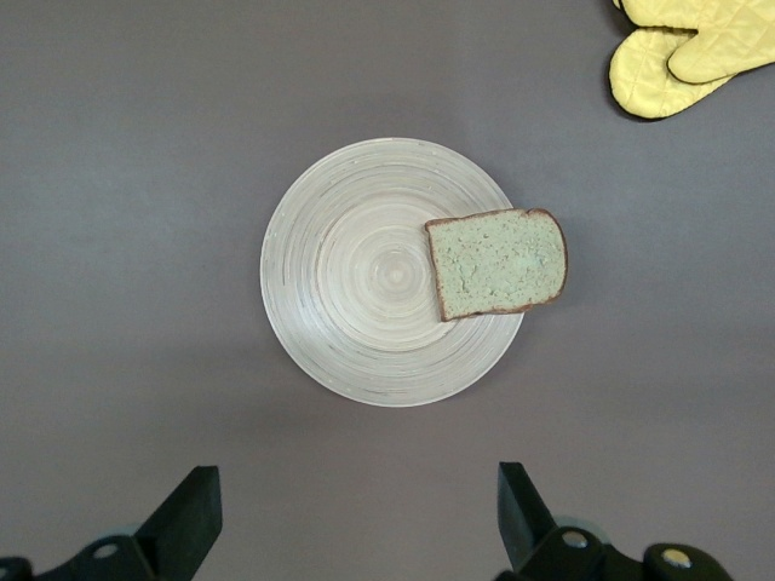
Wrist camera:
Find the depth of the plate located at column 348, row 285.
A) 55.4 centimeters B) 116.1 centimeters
A
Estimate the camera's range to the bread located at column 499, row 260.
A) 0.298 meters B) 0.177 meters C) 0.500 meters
C
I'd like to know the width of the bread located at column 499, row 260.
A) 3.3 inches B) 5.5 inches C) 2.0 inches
B
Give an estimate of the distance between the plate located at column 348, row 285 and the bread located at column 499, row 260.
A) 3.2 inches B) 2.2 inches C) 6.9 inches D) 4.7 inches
C
